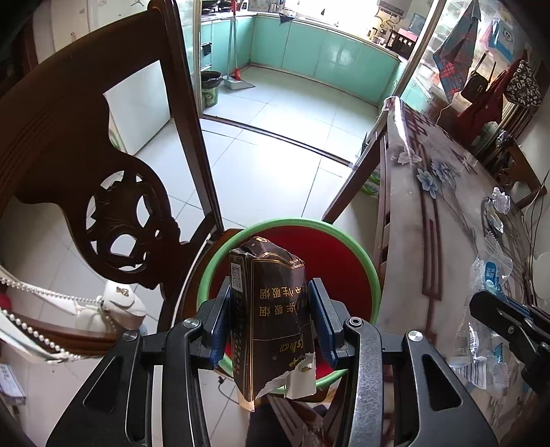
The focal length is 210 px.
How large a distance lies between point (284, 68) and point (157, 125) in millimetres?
1719

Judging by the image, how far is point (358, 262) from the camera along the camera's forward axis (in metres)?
0.284

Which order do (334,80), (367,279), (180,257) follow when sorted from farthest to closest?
1. (334,80)
2. (180,257)
3. (367,279)

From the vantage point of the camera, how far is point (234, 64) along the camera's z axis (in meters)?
1.602

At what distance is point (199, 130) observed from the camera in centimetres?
30.1

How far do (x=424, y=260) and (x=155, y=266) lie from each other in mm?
398

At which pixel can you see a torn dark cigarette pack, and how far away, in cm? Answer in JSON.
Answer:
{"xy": [271, 309], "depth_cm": 8.2}

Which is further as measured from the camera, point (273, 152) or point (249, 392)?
point (273, 152)

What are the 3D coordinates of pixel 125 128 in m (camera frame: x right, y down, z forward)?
(-0.904, -0.605, 0.973)

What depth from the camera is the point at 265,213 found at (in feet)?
3.566

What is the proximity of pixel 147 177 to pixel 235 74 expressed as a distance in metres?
1.997

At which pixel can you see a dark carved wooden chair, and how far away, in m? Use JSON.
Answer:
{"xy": [114, 212], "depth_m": 0.204}

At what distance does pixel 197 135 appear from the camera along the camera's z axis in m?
0.304

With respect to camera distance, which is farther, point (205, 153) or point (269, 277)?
point (205, 153)

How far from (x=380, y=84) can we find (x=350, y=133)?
1.023 m

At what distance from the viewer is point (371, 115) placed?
1.863 metres

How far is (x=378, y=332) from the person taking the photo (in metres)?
0.068

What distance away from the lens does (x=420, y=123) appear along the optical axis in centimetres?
42.5

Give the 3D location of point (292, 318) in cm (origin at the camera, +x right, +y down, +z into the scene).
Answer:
(0.9, 4.0, 8.5)
